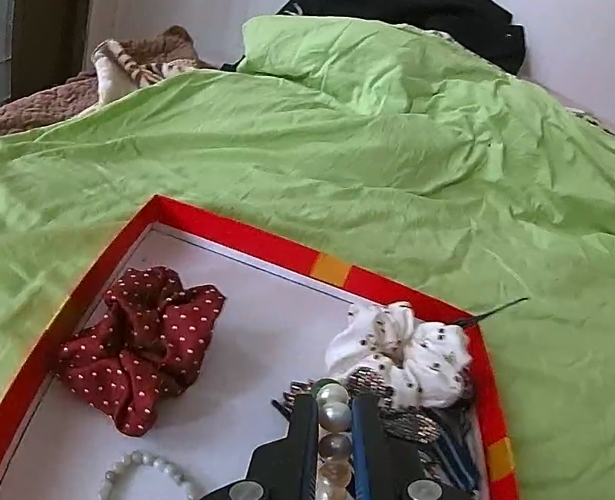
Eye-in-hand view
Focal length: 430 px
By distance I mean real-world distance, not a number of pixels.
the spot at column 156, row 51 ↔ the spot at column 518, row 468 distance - 714 mm
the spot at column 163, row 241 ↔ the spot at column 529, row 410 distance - 303 mm
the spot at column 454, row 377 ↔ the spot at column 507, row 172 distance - 422 mm
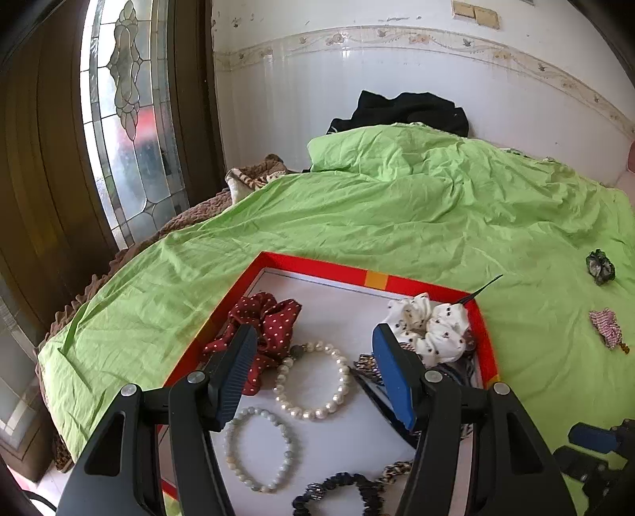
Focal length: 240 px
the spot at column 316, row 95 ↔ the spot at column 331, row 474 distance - 1004 mm
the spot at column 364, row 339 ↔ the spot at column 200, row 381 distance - 178 mm
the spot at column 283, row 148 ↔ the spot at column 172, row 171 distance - 463 mm
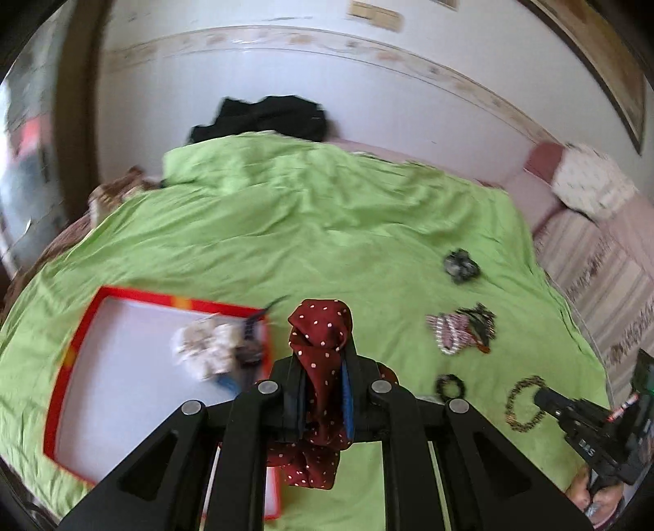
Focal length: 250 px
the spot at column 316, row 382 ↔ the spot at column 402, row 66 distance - 942 mm
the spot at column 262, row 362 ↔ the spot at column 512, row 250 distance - 705 mm
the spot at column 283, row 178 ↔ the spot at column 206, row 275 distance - 304 mm
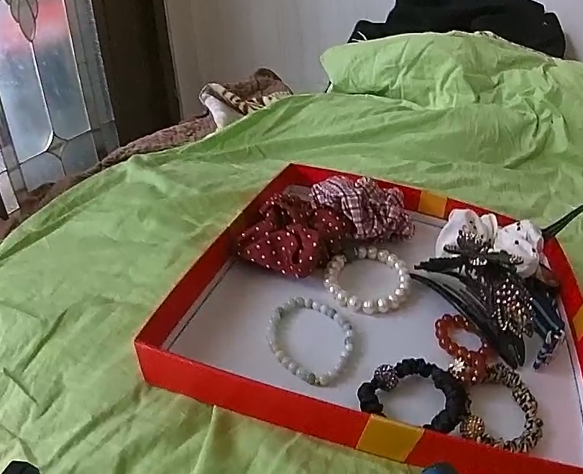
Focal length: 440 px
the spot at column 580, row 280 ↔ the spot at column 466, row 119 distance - 317 mm
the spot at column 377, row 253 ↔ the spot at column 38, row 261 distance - 285 mm
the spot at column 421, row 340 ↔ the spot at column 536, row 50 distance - 709 mm
